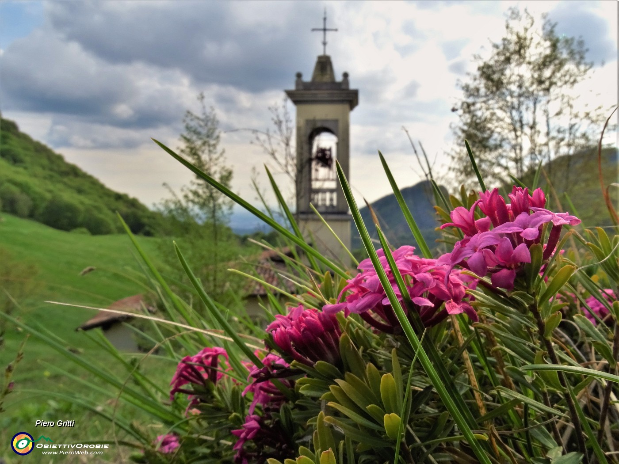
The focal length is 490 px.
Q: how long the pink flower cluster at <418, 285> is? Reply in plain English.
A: It's 5.5 centimeters long.
